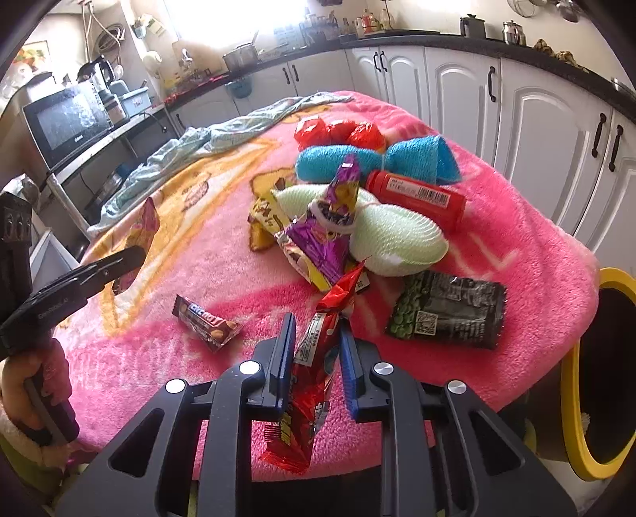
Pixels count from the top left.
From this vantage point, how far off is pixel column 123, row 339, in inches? about 8.0 inches
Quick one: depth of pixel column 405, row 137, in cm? about 30.6 centimetres
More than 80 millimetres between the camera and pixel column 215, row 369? yes
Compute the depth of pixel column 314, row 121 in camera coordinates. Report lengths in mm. about 267 millimetres
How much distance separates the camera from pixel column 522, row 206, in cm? about 17.1 centimetres
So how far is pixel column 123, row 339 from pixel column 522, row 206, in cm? about 44.6 centimetres
